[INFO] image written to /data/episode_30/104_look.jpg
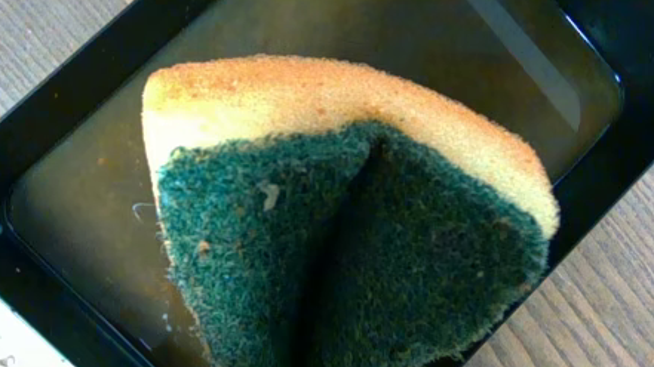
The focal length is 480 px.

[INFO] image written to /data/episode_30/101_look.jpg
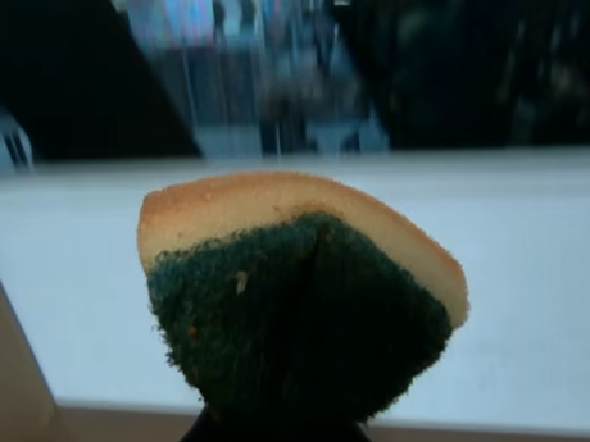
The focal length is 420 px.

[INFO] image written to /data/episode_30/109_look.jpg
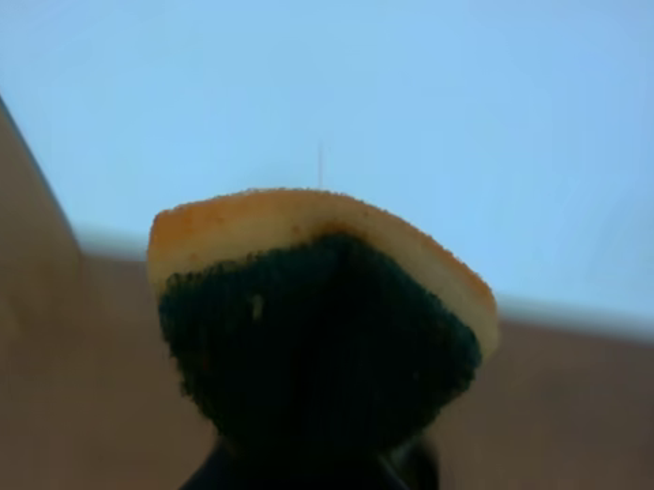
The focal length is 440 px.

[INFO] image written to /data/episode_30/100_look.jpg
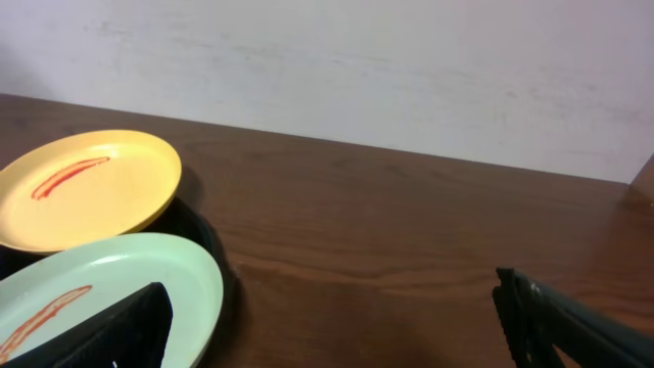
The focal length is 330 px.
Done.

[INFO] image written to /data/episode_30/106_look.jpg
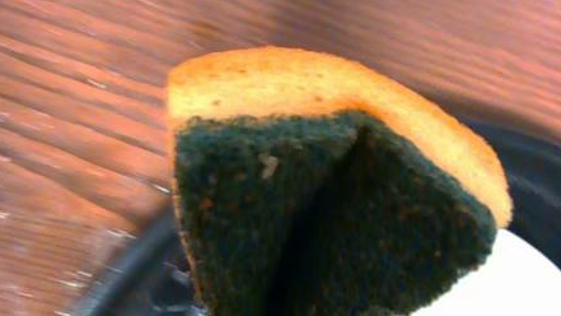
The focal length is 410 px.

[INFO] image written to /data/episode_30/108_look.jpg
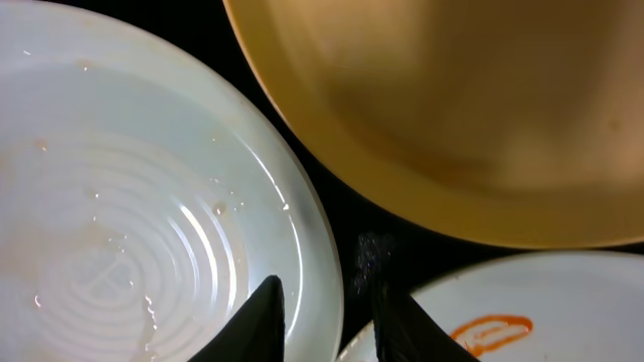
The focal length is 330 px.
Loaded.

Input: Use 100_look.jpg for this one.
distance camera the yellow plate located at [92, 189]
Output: 361 millimeters
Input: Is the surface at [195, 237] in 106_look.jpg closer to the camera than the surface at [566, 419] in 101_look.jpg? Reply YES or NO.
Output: YES
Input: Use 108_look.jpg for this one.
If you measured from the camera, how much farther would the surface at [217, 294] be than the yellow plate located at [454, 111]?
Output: 21 millimeters
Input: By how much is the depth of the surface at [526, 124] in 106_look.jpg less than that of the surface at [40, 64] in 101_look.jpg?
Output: 221 millimeters
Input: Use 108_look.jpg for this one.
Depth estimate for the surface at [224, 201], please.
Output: 118 millimeters
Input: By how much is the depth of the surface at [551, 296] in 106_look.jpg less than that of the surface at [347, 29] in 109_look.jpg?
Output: 136 millimeters
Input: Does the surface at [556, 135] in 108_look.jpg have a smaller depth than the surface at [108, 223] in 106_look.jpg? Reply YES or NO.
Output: YES
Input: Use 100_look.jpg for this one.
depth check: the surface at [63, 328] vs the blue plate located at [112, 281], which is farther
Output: the blue plate located at [112, 281]
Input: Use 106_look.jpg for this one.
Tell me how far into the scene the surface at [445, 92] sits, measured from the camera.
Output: 215 millimeters
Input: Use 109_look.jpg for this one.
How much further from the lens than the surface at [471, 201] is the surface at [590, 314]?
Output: 75 millimeters
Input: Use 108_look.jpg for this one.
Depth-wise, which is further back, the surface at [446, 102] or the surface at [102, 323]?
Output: the surface at [102, 323]
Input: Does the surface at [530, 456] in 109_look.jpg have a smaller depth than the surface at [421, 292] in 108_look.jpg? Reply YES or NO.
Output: NO
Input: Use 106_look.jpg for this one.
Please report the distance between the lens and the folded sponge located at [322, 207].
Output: 73 millimeters
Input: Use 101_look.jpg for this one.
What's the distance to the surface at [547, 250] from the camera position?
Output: 445 millimeters
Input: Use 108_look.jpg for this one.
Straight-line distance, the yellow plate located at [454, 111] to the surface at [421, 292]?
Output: 63 millimeters
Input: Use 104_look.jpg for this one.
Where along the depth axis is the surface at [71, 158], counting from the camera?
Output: 197 millimeters
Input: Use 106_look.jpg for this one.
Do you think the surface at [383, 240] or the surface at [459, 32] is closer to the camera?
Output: the surface at [383, 240]
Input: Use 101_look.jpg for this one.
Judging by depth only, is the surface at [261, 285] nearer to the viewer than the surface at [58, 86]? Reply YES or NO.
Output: YES
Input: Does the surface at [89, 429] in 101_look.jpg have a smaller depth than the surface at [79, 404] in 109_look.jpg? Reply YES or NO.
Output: NO
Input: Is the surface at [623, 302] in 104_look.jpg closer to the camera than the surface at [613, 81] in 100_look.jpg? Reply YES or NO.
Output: YES
